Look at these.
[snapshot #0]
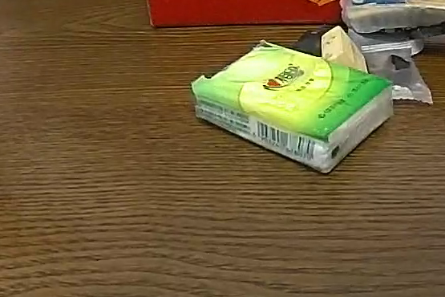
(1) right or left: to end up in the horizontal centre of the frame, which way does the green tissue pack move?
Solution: Left.
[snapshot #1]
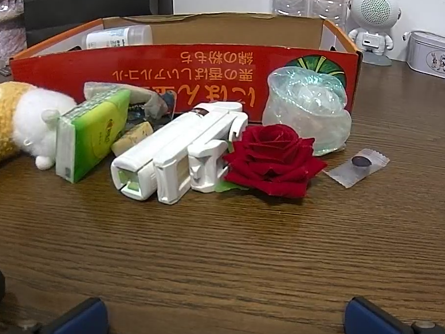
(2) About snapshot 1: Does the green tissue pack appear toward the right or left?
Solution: Left.
